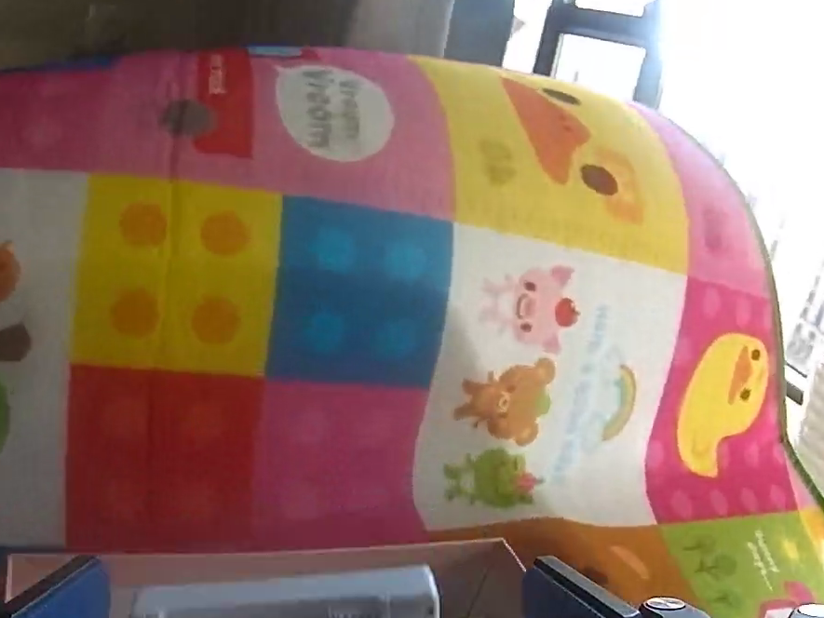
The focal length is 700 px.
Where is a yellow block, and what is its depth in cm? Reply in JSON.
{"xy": [178, 269], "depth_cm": 33.6}
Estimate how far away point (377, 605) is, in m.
0.13
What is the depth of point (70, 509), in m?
0.33
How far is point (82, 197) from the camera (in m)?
0.32
